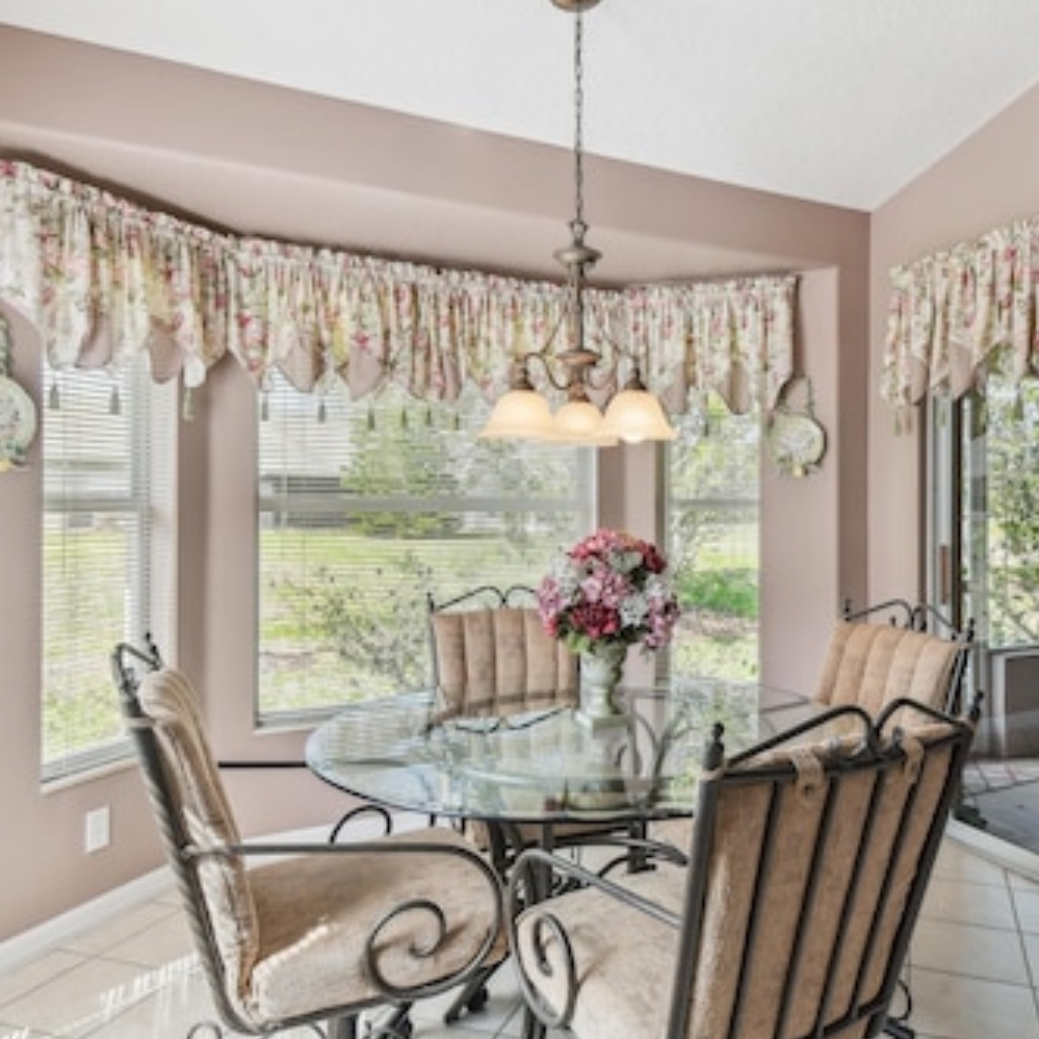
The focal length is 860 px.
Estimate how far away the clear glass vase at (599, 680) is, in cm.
246.3
